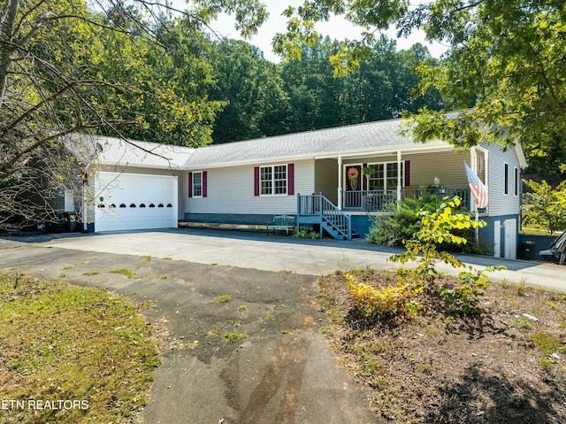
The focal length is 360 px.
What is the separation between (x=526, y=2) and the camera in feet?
11.6

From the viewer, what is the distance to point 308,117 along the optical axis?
1540 inches

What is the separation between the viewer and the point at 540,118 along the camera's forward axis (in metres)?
4.48

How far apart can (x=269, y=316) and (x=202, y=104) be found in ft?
9.74

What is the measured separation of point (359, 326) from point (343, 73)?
152 inches

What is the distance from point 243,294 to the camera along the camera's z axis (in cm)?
588

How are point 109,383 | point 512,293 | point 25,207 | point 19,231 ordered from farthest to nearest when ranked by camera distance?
1. point 19,231
2. point 512,293
3. point 25,207
4. point 109,383

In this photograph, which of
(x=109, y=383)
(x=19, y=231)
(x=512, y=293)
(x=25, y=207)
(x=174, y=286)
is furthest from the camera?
(x=19, y=231)

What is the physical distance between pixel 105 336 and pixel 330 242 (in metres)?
9.22

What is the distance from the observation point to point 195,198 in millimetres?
19312

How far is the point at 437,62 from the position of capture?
556 centimetres

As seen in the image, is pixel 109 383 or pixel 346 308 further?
pixel 346 308

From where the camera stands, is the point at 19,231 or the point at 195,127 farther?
the point at 19,231

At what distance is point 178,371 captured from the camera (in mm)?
3676

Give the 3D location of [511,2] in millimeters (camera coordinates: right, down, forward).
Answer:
(2156, -1977, 3412)

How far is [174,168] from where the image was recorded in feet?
59.4

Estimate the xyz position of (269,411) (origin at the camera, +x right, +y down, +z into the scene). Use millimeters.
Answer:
(-116, 1678, 3051)

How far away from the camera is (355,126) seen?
58.0 feet

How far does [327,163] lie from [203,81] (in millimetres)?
10881

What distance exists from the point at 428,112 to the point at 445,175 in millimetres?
8761

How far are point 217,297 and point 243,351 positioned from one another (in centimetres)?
181

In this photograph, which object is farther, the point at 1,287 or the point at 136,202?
the point at 136,202

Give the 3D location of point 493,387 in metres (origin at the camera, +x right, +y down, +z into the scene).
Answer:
(1.82, 1.52, 3.14)
